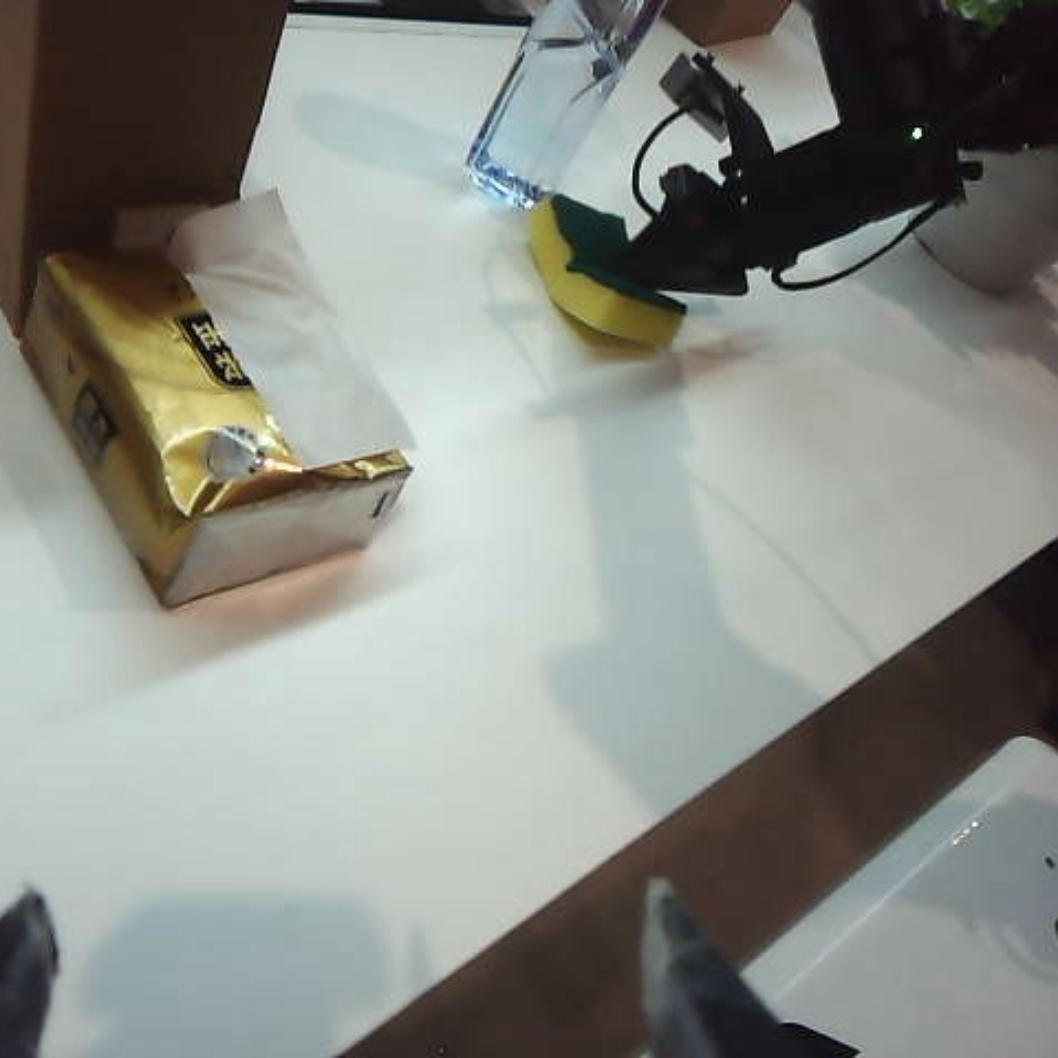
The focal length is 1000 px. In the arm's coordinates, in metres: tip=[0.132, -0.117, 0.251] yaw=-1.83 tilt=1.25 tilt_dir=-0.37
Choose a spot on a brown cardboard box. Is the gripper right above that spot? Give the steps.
Brown cardboard box: at (56, 111)
Where the gripper would land: below the image
Offset right in the image ≈ -0.100 m
Offset up in the image ≈ 0.304 m
Image right, in the arm's axes = (cos(yaw), sin(yaw)) = (cos(-1.83), sin(-1.83)) = (-0.256, -0.967)
Image up, in the arm's axes = (-sin(yaw), cos(yaw)) = (0.967, -0.256)
Move = offset right · image right + offset up · image up = -0.100 · (-0.256, -0.967) + 0.304 · (0.967, -0.256) = (0.320, 0.019) m
New position = tip + move = (0.132, -0.117) + (0.320, 0.019) = (0.452, -0.098) m
Length of the move = √(0.320² + 0.019²) = 0.321 m
Lined up (within 0.02 m)? 0.321 ≥ 0.02, so no
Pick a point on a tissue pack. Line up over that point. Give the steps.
Tissue pack: at (212, 501)
Where the gripper would land: below the image
Offset right in the image ≈ -0.017 m
Offset up in the image ≈ 0.204 m
Image right, in the arm's axes = (cos(yaw), sin(yaw)) = (cos(-1.83), sin(-1.83)) = (-0.256, -0.967)
Image up, in the arm's axes = (-sin(yaw), cos(yaw)) = (0.967, -0.256)
Move = offset right · image right + offset up · image up = -0.017 · (-0.256, -0.967) + 0.204 · (0.967, -0.256) = (0.202, -0.036) m
New position = tip + move = (0.132, -0.117) + (0.202, -0.036) = (0.334, -0.153) m
Length of the move = √(0.202² + (-0.036)²) = 0.205 m
Already lined up (within 0.02 m)? 0.205 ≥ 0.02, so no
